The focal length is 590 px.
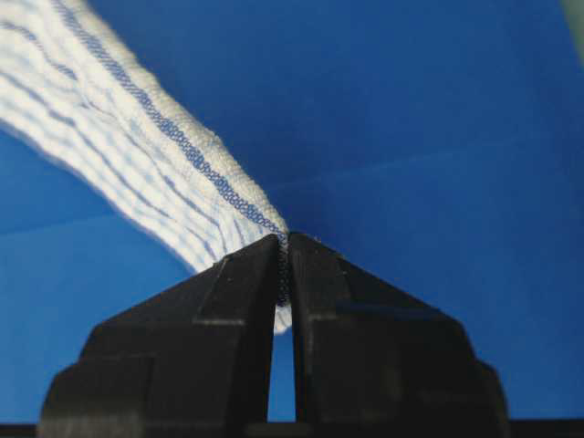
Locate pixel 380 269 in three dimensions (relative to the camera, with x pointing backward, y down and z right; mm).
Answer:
(-319, 23, 49)

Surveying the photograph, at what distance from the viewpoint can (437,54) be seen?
0.359m

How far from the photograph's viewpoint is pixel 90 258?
30.5 centimetres

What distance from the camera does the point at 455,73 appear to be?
1.169 feet

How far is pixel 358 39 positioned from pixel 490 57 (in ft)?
0.269

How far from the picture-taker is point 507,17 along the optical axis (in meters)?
0.371

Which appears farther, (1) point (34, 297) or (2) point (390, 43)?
(2) point (390, 43)

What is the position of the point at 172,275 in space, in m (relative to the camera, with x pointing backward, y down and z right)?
(-0.306, 0.025, -0.060)

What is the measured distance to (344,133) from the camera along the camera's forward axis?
33.8cm

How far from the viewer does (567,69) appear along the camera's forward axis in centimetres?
36.5

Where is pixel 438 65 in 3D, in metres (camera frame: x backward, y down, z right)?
(-0.357, -0.098, 0.090)

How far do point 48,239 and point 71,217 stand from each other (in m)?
0.016

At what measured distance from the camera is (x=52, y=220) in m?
0.308

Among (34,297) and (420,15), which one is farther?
(420,15)

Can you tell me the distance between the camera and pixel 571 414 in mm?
310

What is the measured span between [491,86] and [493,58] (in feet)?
0.063

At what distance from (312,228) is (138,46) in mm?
146

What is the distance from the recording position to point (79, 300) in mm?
299

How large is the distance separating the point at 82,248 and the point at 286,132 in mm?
126

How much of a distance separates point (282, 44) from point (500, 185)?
151 mm
